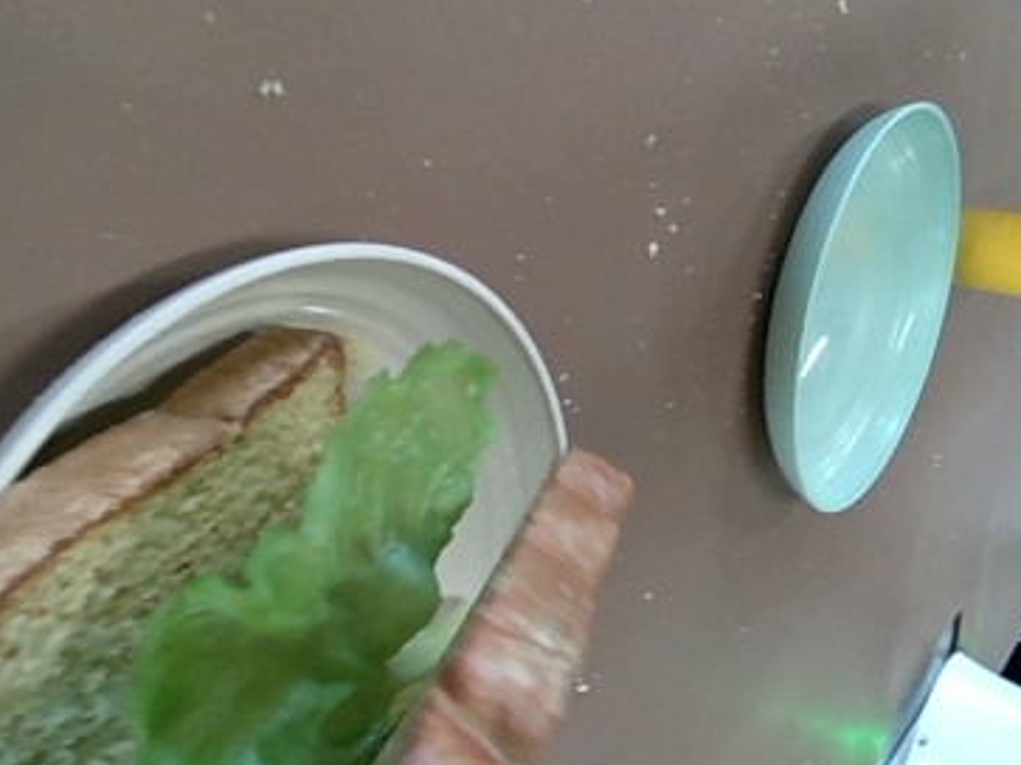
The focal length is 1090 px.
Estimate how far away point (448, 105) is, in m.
0.279
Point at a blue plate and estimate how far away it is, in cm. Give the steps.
Pixel: (870, 262)
Endpoints: (810, 501), (909, 105)
Size in the image = sqrt((909 - 810)^2 + (501 - 105)^2) = 408 px
Physical size ≈ 18.8 cm
Distance from the camera = focal length * physical size / size in the image = 1090 * 18.8 / 408 = 50.2 cm
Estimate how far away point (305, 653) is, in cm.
16.7
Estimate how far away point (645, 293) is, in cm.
38.7
